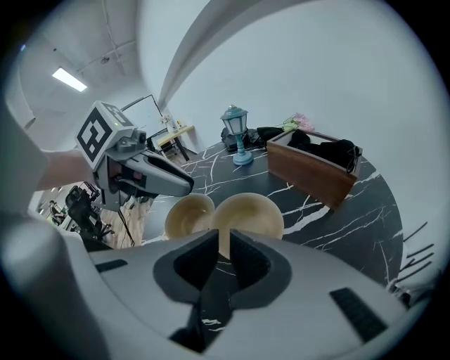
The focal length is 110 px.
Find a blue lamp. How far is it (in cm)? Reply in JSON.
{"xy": [235, 117], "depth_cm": 26.3}
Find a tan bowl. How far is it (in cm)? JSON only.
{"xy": [249, 211], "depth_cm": 20.3}
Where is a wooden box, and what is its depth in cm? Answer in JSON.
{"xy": [316, 176], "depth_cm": 16.9}
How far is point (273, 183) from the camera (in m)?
0.267
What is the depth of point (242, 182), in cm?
30.4
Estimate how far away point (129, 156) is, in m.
0.118
